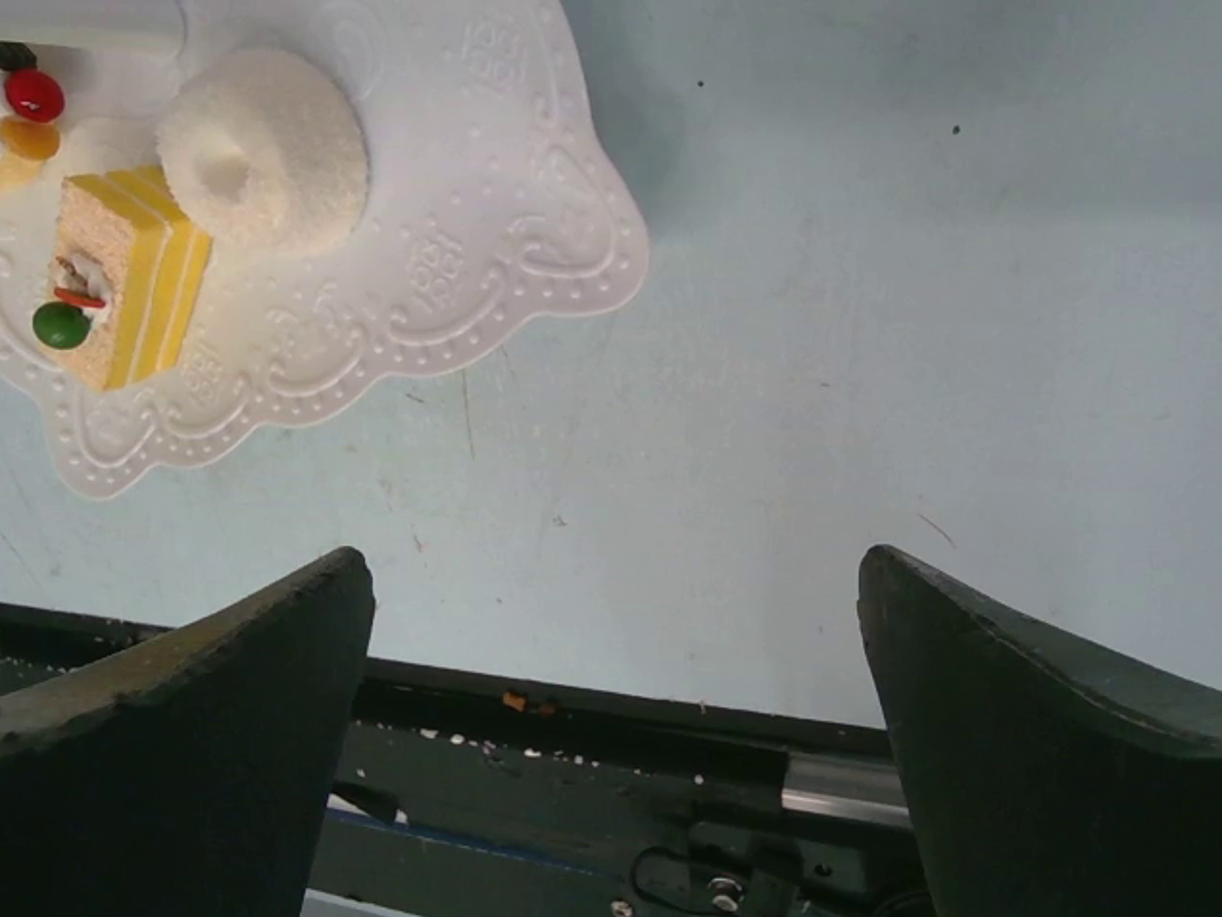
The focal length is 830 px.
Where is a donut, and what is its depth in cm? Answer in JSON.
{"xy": [258, 135], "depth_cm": 21.8}
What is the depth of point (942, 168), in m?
0.203
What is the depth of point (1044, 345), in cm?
21.3
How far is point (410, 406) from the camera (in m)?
0.279
